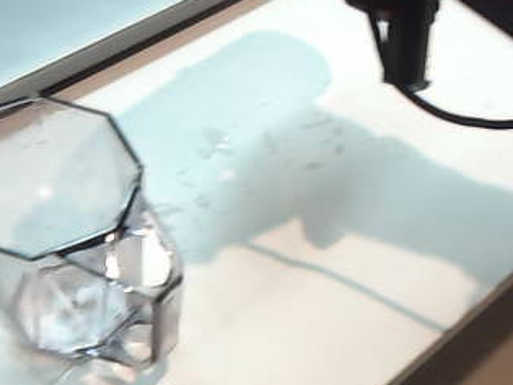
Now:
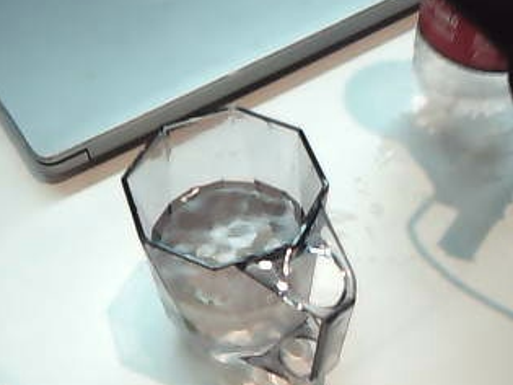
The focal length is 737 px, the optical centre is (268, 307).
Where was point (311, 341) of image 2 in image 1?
[148, 325]
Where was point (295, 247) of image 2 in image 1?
[116, 230]
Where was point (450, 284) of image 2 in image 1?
[279, 263]
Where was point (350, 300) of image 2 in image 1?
[178, 278]
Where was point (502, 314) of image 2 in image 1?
[330, 287]
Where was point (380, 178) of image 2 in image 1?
[205, 166]
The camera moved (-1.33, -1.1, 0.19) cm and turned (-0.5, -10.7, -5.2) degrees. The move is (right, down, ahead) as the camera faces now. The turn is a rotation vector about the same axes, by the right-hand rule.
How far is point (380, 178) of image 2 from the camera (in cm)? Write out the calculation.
Same point in image 1: (205, 166)
Lens distortion: small
Corrected for the turn = (205, 166) rotated by (0.5, 10.7, 5.2) degrees = (356, 160)
Shift in x = 356 - 380 = -24 px
Pixels from centre = 356 - 268 = 88 px
Depth = (focal length * move right - pixels from centre * move ahead) / shift = (737 * (-1.33) - 88 * 0.19) / (-24) = (-980.21 - 16.72) / (-24) = -996.93 / (-24) = 41.5 cm
